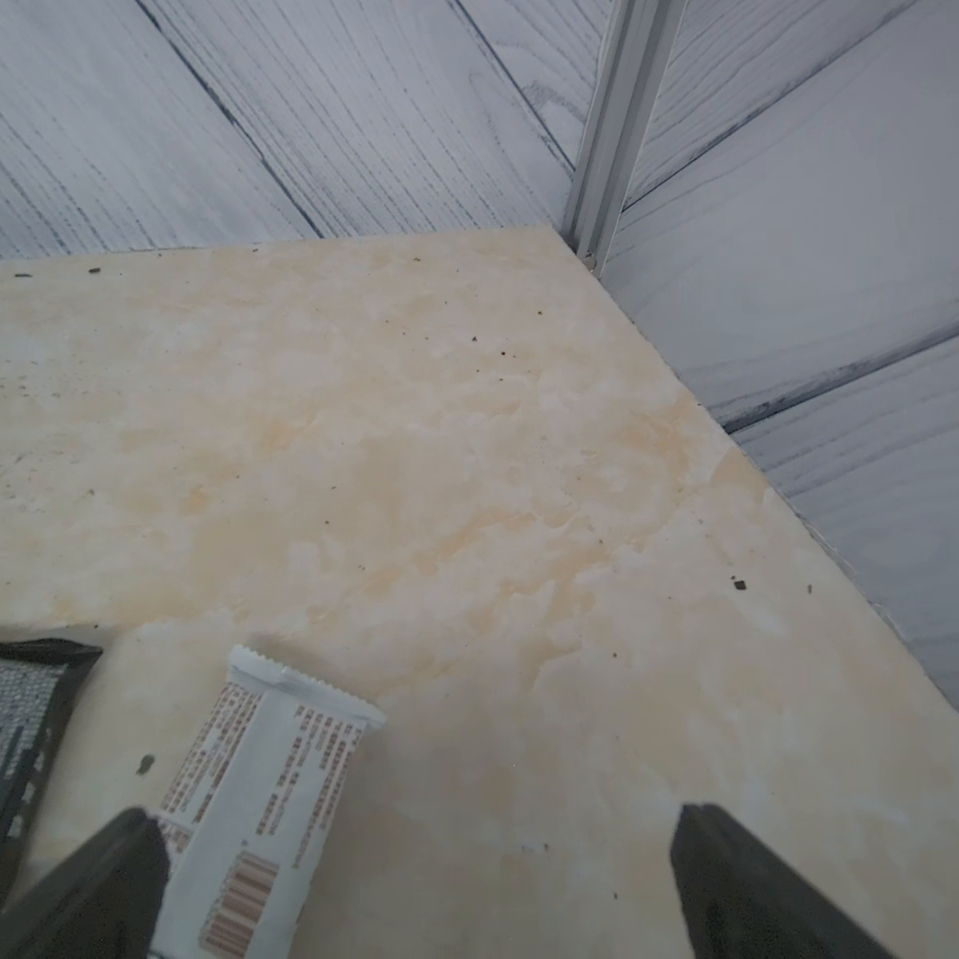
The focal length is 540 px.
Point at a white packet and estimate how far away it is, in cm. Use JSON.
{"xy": [245, 813], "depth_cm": 14.4}
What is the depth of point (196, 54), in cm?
31.6
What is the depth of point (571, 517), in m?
0.236
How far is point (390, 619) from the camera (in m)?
0.198
